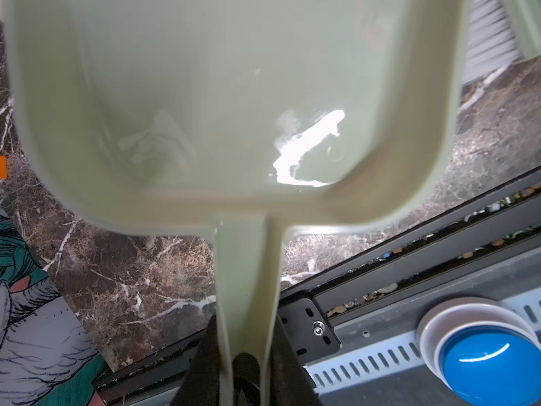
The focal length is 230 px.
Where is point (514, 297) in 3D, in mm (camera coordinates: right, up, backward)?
(215, -78, -234)

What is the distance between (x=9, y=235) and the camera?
1.160 feet

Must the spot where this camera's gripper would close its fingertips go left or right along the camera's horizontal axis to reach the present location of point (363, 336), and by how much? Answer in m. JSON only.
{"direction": "right", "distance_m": 0.111}

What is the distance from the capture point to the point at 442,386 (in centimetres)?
26.4

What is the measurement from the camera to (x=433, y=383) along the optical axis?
0.265 metres

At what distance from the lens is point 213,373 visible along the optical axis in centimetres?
6.6

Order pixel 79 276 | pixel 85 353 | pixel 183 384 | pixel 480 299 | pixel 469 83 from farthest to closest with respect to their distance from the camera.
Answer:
pixel 85 353 > pixel 79 276 > pixel 480 299 > pixel 469 83 > pixel 183 384

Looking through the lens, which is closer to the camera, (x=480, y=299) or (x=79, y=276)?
(x=480, y=299)

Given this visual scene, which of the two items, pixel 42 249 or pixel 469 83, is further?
pixel 42 249

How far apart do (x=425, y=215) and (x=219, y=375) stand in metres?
0.228

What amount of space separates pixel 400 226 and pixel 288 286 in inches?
5.08

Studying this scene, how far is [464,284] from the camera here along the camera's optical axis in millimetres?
236

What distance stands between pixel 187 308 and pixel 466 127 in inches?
13.69

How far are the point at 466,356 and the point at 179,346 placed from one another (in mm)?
319

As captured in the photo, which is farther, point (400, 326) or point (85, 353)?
point (85, 353)

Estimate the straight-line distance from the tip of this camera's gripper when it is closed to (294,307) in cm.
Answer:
18.4

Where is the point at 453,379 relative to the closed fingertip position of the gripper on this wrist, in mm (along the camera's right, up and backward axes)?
(168, -94, -127)

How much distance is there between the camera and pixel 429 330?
238mm

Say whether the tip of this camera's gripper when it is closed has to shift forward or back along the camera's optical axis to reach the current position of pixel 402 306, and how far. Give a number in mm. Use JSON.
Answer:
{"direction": "forward", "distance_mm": 155}

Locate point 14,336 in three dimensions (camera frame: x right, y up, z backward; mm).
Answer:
(-393, -192, -309)

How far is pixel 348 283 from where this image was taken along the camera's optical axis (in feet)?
0.842

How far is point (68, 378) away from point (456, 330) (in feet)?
1.761

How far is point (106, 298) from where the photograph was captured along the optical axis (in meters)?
0.321

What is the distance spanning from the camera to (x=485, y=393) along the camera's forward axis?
0.218 m

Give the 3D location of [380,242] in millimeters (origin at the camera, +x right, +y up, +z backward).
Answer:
(107, -36, -242)

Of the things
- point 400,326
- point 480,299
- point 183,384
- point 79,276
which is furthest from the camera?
point 79,276

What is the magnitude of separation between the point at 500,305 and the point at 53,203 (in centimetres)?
52.7
